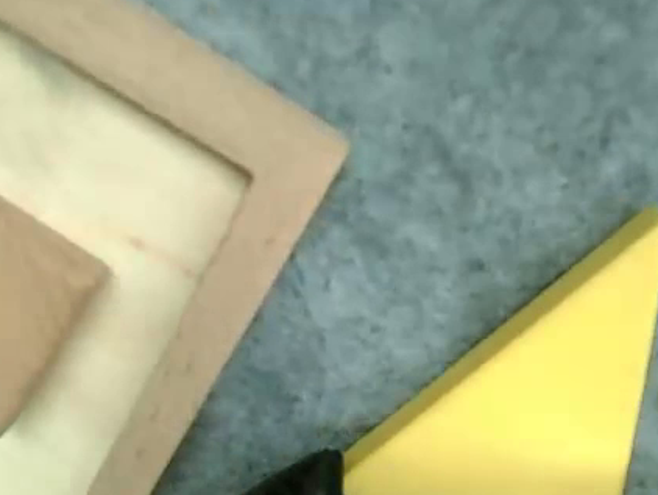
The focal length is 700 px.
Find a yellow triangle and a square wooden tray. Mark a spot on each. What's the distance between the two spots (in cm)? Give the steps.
Yellow triangle: pixel (496, 475), depth ≈ 11.1 cm
Square wooden tray: pixel (273, 155), depth ≈ 9.7 cm
Offset in the image plane ≈ 5.7 cm
Depth offset = 11.1 - 9.7 = 1.4 cm
Distance = √(offset in the image plane² + depth offset²) = √(5.7² + 1.4²) = 5.9 cm
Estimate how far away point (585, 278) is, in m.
0.099
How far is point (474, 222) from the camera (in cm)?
10.9
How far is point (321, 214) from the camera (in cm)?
11.0
